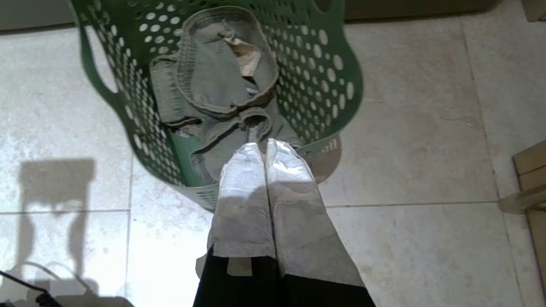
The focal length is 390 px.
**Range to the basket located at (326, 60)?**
0.506 m

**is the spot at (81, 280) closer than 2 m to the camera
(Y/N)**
Y

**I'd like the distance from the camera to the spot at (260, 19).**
0.679 m

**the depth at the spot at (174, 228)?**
0.675 m

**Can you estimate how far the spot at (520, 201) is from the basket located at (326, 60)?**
0.412 m

